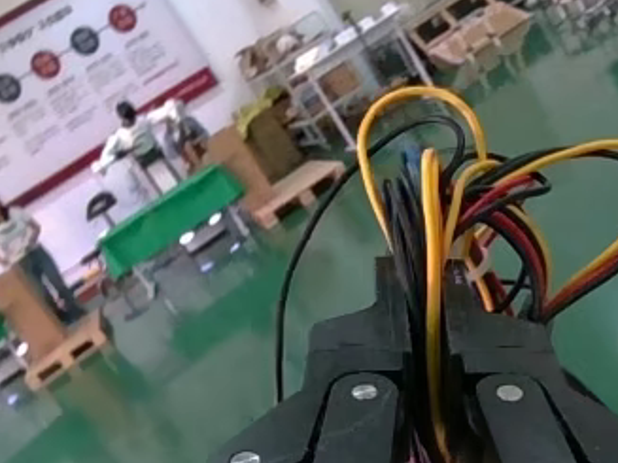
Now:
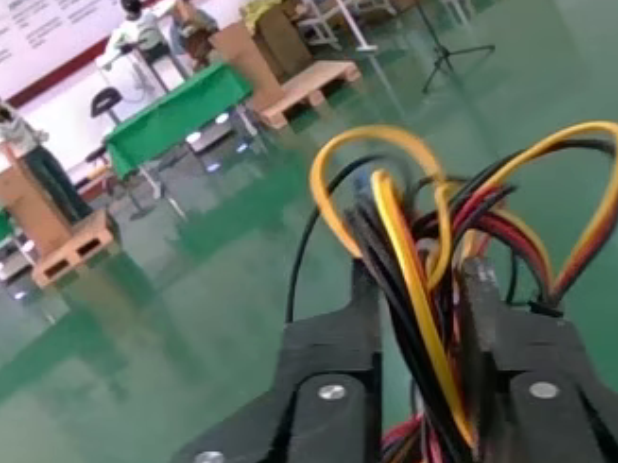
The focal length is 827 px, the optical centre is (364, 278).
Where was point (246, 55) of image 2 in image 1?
[238, 157]
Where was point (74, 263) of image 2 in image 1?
[67, 365]
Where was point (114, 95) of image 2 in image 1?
[109, 199]
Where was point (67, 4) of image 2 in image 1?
[64, 113]
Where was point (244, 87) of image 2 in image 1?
[236, 188]
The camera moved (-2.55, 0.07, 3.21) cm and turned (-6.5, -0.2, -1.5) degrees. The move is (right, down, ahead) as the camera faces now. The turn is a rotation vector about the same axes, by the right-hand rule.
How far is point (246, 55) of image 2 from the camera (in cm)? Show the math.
Same point in image 1: (238, 157)
Lens distortion: small
Corrected for the turn = (238, 157) rotated by (6.5, 0.2, 1.5) degrees = (243, 56)
Parallax in x = 243 - 246 = -3 px, too small to triangulate
Estimated depth ≈ 701.1 cm
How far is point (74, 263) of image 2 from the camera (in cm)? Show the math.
Same point in image 1: (67, 365)
Lens distortion: small
Corrected for the turn = (67, 365) rotated by (6.5, 0.2, 1.5) degrees = (71, 263)
Parallax in x = 71 - 74 = -3 px, too small to triangulate
Estimated depth ≈ 601.5 cm
